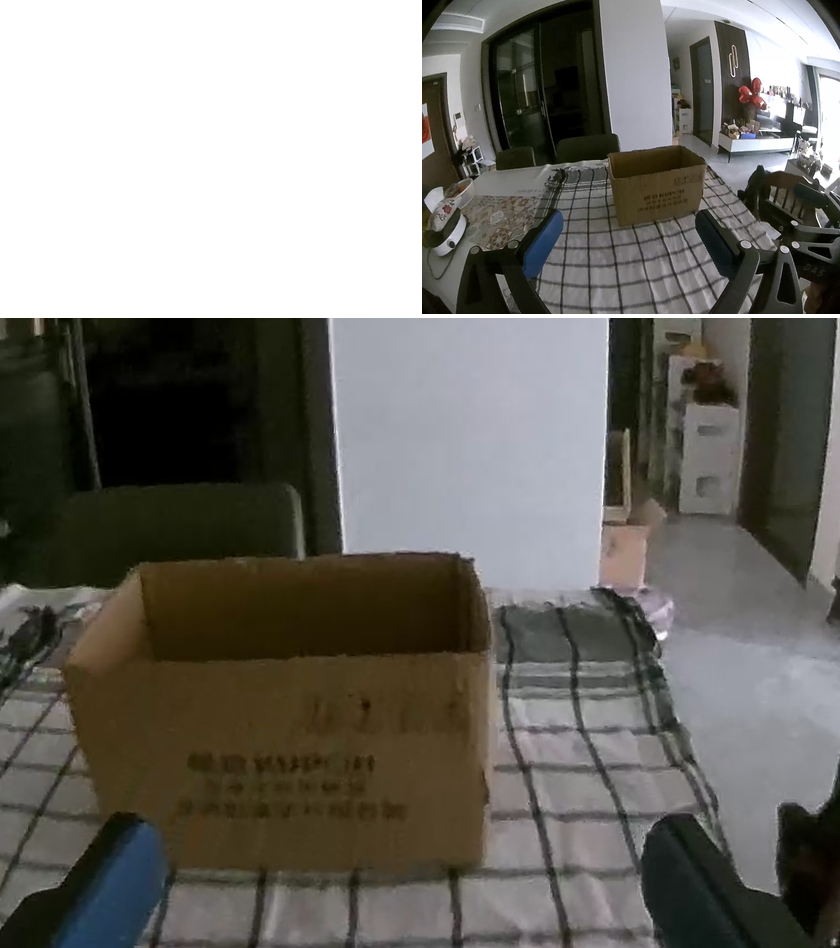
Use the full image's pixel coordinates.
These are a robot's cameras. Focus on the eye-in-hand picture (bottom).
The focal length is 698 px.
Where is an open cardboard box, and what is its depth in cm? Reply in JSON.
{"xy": [291, 739], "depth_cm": 35.1}
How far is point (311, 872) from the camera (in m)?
0.401
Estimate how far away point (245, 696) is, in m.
0.340
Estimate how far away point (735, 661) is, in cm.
202.9
